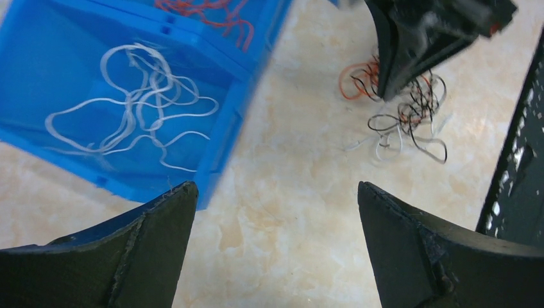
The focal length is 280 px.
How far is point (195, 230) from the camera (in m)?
0.331
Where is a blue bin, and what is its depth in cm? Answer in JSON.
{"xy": [59, 33], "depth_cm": 30.5}
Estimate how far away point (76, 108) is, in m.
0.331
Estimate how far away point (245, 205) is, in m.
0.326
